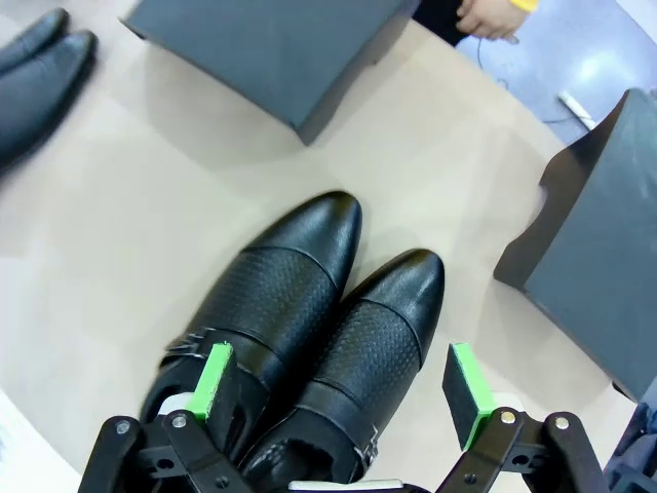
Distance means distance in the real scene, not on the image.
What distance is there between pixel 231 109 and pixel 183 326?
0.201m

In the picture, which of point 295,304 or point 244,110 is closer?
point 295,304

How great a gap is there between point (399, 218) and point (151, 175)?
0.748 ft

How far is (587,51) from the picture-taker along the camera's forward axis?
1.563 metres

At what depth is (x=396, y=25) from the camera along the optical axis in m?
0.288

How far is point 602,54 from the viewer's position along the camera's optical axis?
1.580 m

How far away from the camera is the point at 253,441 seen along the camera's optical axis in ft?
0.668

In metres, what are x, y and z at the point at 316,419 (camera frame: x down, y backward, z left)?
(0.096, -0.201, 0.007)

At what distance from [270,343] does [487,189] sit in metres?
0.251

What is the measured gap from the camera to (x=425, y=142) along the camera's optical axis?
338mm

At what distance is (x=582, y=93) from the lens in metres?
1.495

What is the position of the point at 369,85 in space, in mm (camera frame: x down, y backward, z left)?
(-166, -342, -39)

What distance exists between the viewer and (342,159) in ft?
1.072

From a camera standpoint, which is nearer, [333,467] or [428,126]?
[333,467]

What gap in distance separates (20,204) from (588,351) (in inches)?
22.46

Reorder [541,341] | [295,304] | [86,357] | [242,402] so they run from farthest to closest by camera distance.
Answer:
[541,341], [86,357], [295,304], [242,402]

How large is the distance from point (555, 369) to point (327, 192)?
28.4cm

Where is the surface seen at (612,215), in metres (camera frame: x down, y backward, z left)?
(-0.033, -0.255, -0.244)

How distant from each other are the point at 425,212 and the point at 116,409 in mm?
331

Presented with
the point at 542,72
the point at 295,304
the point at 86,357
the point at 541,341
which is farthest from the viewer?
the point at 542,72

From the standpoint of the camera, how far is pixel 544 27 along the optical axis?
154.7cm

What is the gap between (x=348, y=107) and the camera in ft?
1.102

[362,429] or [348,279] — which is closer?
[362,429]
